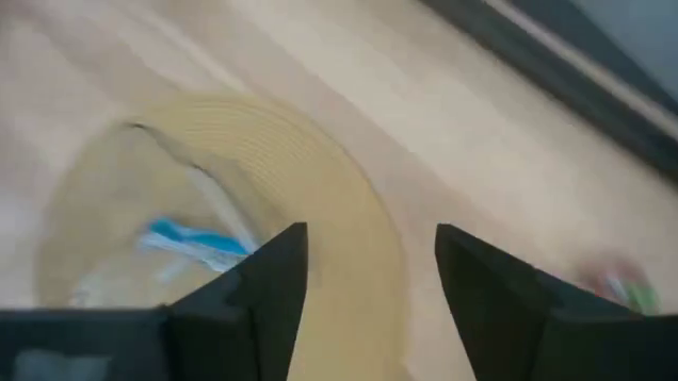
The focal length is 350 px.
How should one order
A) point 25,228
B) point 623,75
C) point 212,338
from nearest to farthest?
point 212,338 → point 623,75 → point 25,228

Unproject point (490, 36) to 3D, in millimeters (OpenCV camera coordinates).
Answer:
(116, -117, 259)

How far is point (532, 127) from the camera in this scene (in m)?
0.264

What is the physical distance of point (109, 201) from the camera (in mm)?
331

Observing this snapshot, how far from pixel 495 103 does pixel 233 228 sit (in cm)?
24.1

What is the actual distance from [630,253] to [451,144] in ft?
0.500

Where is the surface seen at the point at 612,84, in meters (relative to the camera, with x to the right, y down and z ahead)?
(0.192, -0.074, 0.238)

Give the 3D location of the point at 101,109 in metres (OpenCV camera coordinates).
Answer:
(-0.232, -0.080, 0.333)

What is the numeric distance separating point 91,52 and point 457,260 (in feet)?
1.314

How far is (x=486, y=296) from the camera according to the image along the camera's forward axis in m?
0.076

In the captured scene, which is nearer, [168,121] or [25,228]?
[168,121]

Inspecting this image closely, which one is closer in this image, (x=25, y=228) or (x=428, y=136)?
(x=428, y=136)

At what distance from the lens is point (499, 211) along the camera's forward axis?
0.268 meters

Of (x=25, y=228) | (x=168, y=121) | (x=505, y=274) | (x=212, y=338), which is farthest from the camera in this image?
(x=25, y=228)

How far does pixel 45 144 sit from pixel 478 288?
43.0 centimetres

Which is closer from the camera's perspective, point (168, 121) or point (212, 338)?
point (212, 338)

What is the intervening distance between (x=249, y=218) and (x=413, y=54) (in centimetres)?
19.6

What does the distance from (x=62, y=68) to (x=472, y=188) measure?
1.341 feet

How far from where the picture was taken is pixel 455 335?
0.274 metres

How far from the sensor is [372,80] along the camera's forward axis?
0.941 ft

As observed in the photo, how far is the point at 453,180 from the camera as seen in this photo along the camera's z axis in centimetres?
27.5

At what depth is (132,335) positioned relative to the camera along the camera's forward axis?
1.31 inches

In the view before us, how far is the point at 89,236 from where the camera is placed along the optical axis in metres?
0.336
